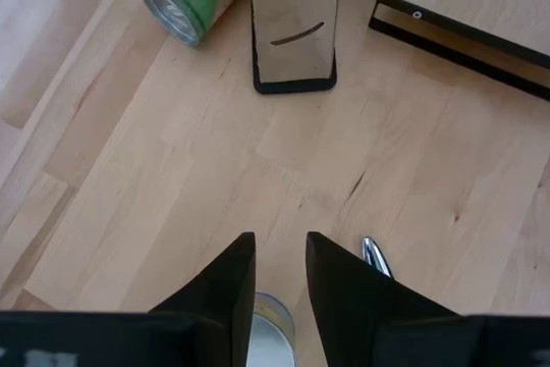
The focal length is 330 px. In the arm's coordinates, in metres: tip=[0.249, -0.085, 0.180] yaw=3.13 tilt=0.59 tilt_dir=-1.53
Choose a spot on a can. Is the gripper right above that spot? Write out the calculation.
Can: pixel (187, 16)
Where the gripper would land: (268, 258)
Offset right in the picture: about -0.068 m
Offset up in the picture: about 0.204 m
Picture right, in the arm's axes = (cos(yaw), sin(yaw)) = (cos(3.13), sin(3.13)) = (-1.000, 0.012)
Picture up, in the arm's axes = (-sin(yaw), cos(yaw)) = (-0.012, -1.000)
Move = offset right * picture right + offset up * picture up = -0.068 * (-1.000, 0.012) + 0.204 * (-0.012, -1.000) = (0.066, -0.205) m
Target = tip + move = (0.249, -0.085) + (0.066, -0.205) = (0.315, -0.290) m
Distance to move = sqrt(0.066^2 + (-0.205)^2) = 0.215 m
Lined up (within 0.02 m)? 0.215 >= 0.02, so no
